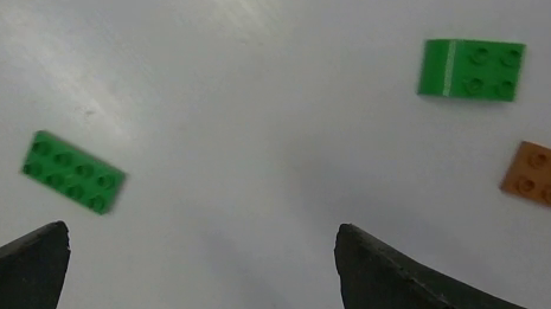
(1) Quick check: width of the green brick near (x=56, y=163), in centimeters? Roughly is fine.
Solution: Approx. 3cm.
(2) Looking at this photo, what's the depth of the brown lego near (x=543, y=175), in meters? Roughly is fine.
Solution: Approx. 0.27m.
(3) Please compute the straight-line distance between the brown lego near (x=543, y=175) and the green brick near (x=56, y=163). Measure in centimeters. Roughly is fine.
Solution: Approx. 30cm.
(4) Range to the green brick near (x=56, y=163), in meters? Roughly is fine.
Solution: Approx. 0.31m.
